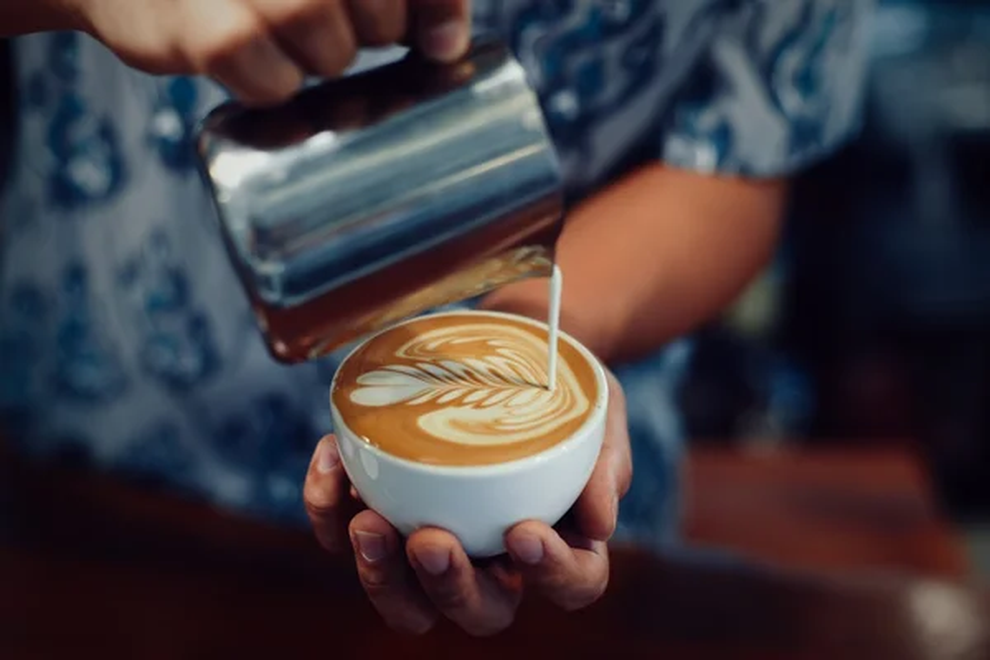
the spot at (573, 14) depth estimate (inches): 29.0
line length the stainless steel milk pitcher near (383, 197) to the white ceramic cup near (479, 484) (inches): 4.3
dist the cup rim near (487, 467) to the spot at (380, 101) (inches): 5.3
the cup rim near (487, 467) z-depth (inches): 21.4
